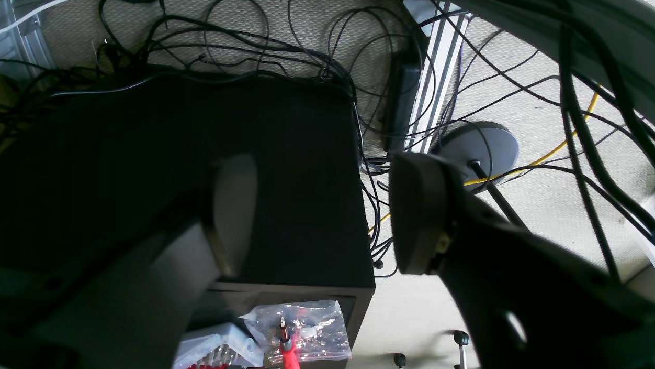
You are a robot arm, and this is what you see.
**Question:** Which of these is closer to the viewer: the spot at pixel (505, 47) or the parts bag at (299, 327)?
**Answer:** It looks like the parts bag at (299, 327) is nearer.

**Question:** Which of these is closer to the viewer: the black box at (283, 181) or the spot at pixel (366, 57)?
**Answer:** It looks like the black box at (283, 181) is nearer.

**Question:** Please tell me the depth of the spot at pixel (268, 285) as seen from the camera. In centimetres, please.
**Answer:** The camera is 23.8 centimetres from the spot at pixel (268, 285).

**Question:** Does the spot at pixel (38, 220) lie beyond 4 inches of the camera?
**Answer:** Yes

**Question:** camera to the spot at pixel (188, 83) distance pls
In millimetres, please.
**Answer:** Depth: 507 millimetres.

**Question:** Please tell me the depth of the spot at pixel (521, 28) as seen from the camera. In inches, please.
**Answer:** The spot at pixel (521, 28) sits about 11.0 inches away.

